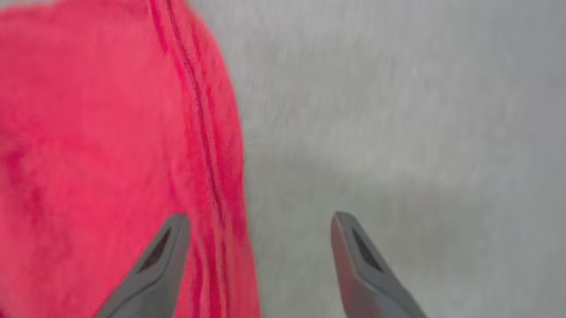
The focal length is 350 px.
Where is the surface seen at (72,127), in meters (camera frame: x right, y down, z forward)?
(-0.128, -0.019, 0.202)

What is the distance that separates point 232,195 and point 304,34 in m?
0.11

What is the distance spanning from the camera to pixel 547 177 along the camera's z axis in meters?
0.22

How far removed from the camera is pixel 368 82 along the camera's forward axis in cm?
22.2

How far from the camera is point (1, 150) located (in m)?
0.19

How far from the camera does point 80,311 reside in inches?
7.00

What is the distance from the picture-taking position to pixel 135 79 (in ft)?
0.70

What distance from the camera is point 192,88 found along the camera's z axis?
0.21 meters

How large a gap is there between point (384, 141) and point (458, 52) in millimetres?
78

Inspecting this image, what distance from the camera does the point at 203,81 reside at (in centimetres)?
21.2

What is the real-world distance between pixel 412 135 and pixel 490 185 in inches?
2.14

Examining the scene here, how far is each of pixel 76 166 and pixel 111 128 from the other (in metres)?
0.03

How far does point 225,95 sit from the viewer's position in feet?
0.70

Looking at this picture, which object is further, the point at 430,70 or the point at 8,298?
the point at 430,70

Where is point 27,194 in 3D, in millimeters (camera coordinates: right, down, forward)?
(-146, 20, 187)

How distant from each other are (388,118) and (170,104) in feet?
0.44

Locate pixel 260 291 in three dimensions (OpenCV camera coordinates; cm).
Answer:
(-1.3, 7.7, 20.4)

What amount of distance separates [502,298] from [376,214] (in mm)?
87

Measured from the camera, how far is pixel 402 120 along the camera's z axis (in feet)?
0.72
